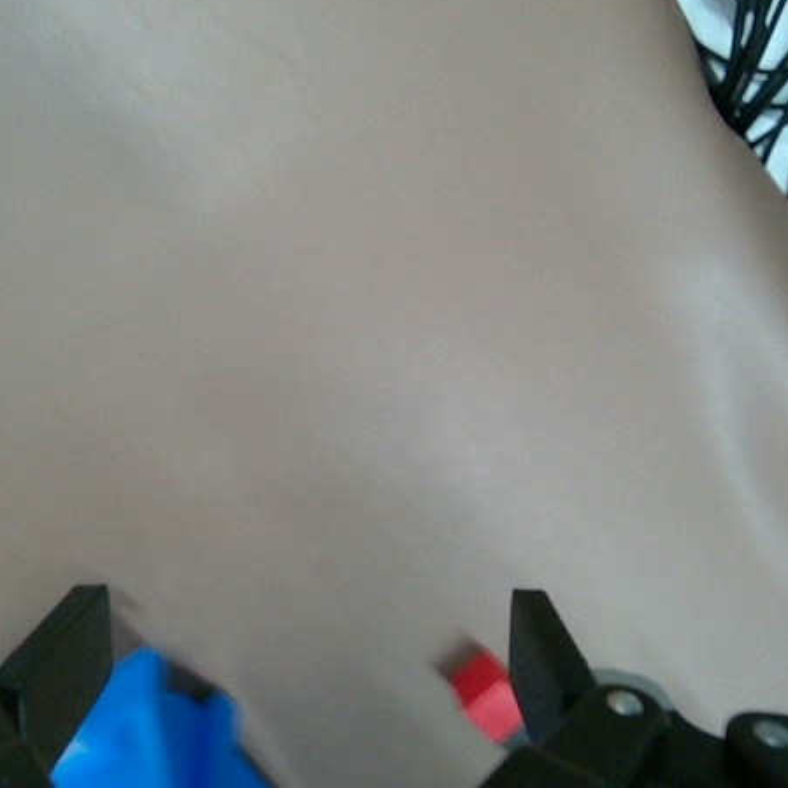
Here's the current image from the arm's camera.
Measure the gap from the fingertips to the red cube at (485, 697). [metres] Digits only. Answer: 0.287
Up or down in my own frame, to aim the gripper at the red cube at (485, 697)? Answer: down
